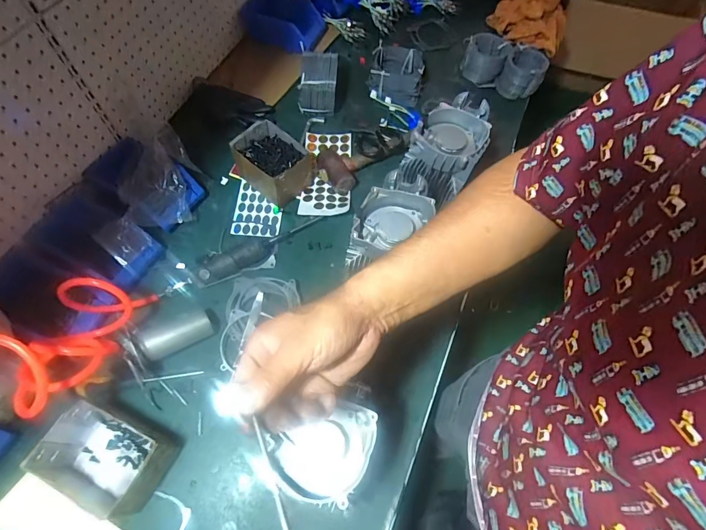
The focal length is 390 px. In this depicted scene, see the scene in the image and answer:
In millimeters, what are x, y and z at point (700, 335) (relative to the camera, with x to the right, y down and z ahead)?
(150, 30, 169)

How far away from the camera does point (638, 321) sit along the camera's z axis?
0.200 m

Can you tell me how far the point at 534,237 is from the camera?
1.198 ft

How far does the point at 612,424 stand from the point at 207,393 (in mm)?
601

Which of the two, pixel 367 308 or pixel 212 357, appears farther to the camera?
pixel 212 357

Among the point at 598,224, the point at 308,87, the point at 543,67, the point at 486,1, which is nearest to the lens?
the point at 598,224

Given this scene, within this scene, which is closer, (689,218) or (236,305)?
(689,218)

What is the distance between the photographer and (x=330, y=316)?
30.9cm

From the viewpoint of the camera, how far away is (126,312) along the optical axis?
629mm

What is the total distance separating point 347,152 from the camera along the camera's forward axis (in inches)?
35.10

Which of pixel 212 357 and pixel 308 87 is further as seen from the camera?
pixel 308 87

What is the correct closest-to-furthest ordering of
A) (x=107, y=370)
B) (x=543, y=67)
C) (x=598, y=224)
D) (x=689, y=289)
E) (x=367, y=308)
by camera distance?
(x=689, y=289) → (x=598, y=224) → (x=367, y=308) → (x=107, y=370) → (x=543, y=67)

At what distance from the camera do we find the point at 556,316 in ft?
1.305

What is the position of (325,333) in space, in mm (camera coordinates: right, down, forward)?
(-21, 53, 303)

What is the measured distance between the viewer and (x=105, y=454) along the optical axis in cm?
59.7

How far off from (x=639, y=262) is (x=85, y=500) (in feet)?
2.301

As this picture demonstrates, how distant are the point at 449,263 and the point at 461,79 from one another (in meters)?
0.861

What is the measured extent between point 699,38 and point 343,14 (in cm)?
102.4

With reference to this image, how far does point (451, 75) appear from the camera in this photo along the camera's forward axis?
3.389 feet

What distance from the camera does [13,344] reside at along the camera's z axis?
0.448 meters

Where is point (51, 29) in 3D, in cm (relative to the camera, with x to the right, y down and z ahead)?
(-45.2, -35.3, 58.7)

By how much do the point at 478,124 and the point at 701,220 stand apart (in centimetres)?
55.7

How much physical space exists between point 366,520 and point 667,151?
23.91 inches
